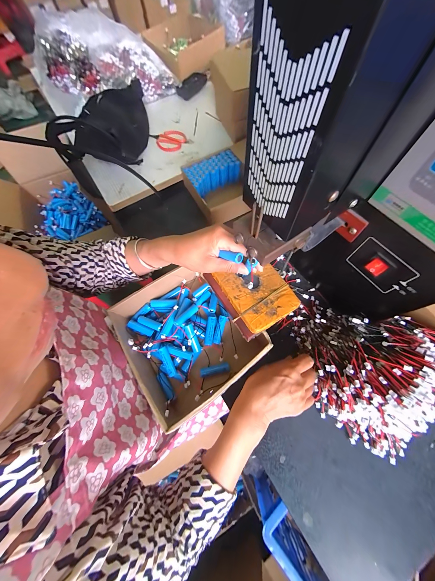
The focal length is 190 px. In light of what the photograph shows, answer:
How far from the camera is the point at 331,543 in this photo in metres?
0.251

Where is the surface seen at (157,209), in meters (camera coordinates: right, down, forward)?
(-0.149, -0.201, 0.481)

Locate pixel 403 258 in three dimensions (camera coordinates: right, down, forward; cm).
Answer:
(20.2, -3.5, 21.1)

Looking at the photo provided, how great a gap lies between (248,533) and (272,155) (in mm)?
1382

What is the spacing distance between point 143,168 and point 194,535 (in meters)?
0.657

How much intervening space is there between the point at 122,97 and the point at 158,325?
54.8 centimetres

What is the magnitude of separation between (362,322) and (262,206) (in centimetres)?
23.9

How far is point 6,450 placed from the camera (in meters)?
0.117

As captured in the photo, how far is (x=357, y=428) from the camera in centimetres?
28.1

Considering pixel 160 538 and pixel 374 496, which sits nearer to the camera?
pixel 160 538

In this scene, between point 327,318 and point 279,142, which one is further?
point 327,318

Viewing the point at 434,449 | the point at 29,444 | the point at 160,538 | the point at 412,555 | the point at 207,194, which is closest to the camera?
the point at 29,444

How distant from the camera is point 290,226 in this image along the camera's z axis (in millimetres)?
163

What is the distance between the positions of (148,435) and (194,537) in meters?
0.118

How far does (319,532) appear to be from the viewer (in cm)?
25.3

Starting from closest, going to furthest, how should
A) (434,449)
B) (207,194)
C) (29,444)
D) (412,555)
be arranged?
(29,444) → (412,555) → (434,449) → (207,194)

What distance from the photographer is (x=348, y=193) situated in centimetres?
21.6

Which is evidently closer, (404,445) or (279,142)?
(279,142)

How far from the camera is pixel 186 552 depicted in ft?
0.695

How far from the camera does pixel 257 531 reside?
0.871 meters

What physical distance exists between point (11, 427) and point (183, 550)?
231mm

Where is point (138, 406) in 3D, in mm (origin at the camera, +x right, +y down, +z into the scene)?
(-107, 156, 262)

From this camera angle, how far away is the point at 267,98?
11.3 cm
